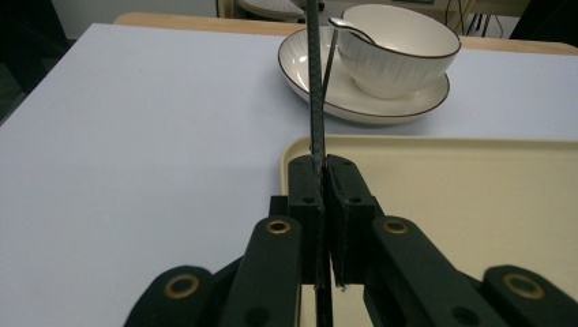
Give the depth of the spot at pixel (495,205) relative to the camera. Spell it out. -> twenty-four centimetres
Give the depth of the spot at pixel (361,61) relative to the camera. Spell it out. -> twenty-seven centimetres
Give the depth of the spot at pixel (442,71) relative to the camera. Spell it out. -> twenty-seven centimetres
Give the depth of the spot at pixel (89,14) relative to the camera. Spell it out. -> one hundred twenty-three centimetres
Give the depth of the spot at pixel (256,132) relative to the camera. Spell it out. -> twenty-seven centimetres
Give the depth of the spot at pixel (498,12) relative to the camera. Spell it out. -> one hundred forty-one centimetres
